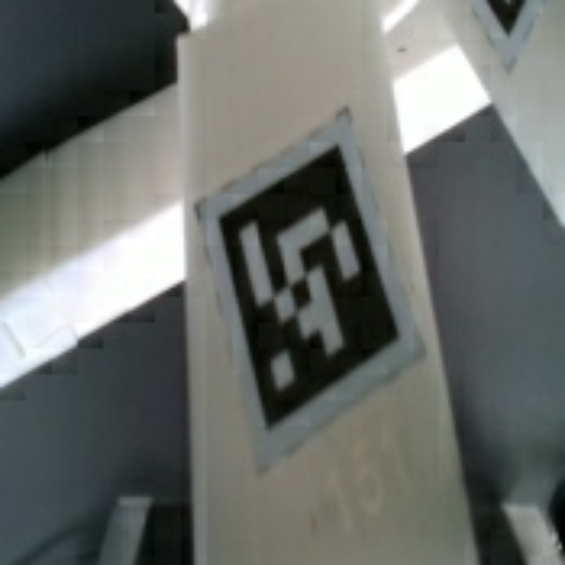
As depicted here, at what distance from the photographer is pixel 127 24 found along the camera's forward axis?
0.510 feet

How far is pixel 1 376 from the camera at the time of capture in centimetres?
16.2

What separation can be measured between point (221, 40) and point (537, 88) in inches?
2.37

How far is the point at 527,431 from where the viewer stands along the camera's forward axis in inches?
15.92

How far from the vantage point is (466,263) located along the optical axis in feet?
0.882

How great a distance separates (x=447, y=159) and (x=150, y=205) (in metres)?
0.136

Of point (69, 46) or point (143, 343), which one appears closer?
point (69, 46)

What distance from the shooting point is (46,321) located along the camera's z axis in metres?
0.156

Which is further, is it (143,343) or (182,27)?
(143,343)

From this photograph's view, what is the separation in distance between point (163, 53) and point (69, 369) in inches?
3.89

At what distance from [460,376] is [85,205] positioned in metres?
0.247

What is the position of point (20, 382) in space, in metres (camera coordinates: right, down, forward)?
(-0.109, 0.023, 0.215)

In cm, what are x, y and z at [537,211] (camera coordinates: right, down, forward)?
(13.3, -2.1, 26.5)

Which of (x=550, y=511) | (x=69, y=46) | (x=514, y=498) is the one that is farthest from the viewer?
(x=550, y=511)

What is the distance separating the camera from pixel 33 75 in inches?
6.08

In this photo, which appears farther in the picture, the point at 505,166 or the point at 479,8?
the point at 505,166

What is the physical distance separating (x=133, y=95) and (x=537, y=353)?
11.37 inches

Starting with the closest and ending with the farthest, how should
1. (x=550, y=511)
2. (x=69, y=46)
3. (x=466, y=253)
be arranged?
1. (x=69, y=46)
2. (x=466, y=253)
3. (x=550, y=511)

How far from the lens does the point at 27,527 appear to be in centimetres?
26.4

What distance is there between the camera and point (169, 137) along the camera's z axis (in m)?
0.160

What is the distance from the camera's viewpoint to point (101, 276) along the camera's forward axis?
15.4cm

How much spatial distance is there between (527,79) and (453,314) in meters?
0.200

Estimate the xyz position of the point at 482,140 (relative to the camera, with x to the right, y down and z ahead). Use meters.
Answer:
(0.090, -0.036, 0.227)
